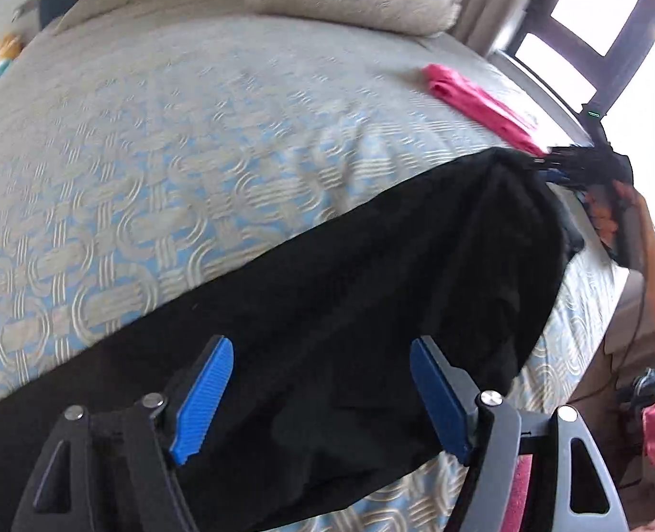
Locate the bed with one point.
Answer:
(165, 163)
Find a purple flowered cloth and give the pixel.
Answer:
Purple flowered cloth not visible.
